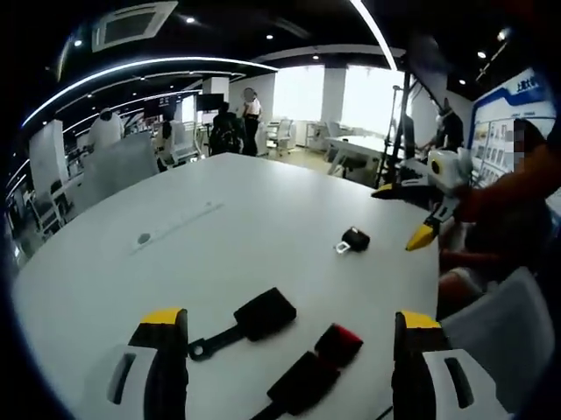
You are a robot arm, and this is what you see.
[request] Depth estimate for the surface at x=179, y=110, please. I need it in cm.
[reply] about 413.5 cm
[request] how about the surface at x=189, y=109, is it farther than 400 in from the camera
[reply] no
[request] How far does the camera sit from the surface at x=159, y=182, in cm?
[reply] about 67.0 cm
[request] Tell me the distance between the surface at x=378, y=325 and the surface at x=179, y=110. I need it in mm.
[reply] about 6353 mm
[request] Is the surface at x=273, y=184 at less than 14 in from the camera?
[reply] no
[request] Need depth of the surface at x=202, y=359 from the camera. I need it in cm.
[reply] about 17.0 cm
